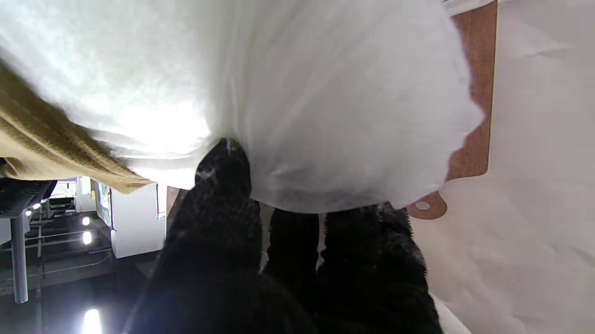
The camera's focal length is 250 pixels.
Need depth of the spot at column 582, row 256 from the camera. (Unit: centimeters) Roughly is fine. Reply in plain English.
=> The image puts the spot at column 582, row 256 at a depth of 28cm.
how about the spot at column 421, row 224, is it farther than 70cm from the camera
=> Nope.
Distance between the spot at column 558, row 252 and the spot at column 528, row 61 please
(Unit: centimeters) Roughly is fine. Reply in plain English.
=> The straight-line distance between the spot at column 558, row 252 and the spot at column 528, row 61 is 24cm.
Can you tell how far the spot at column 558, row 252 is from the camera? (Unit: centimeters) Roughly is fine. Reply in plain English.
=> Seen from the camera, the spot at column 558, row 252 lies at a depth of 29cm.
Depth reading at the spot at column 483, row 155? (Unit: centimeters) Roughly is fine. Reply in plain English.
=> From the viewpoint of this photo, the spot at column 483, row 155 is 35cm away.
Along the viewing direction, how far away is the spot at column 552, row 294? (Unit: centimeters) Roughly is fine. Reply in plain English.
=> The spot at column 552, row 294 lies at roughly 30cm from the camera.
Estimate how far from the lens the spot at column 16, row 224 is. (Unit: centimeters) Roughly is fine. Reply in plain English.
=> The distance between the lens and the spot at column 16, row 224 is 94cm.
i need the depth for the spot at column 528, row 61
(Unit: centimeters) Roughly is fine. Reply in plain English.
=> Looking through the camera, the spot at column 528, row 61 is about 32cm away.
